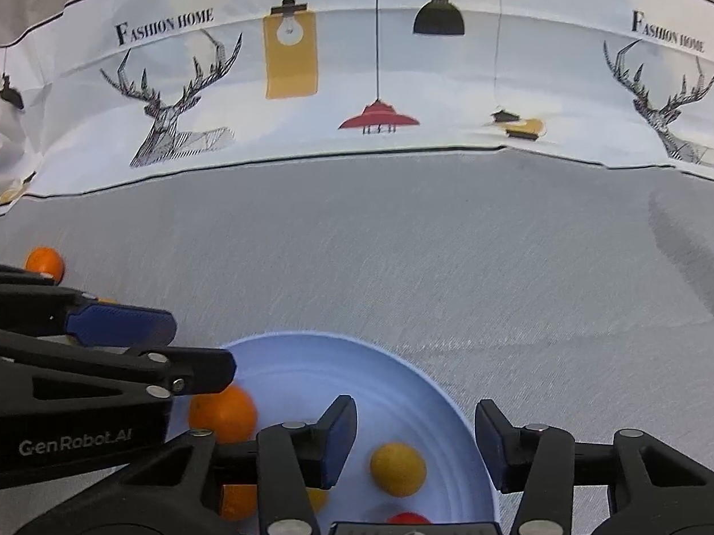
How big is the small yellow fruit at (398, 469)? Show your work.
Actual size ≈ 2.9 cm
Edges: (373, 452), (422, 485)
Size in pixels = √((422 − 373)² + (485 − 452)²) = 59 px
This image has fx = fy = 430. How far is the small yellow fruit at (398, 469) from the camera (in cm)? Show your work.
Depth = focal length × actual size / size in pixels = 430 × 2.9 / 59 = 21.1 cm
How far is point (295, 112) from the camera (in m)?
0.413
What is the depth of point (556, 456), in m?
0.083
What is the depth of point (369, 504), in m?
0.199
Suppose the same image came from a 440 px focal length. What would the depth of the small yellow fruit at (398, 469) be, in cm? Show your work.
Depth = focal length × actual size / size in pixels = 440 × 2.9 / 59 = 21.6 cm
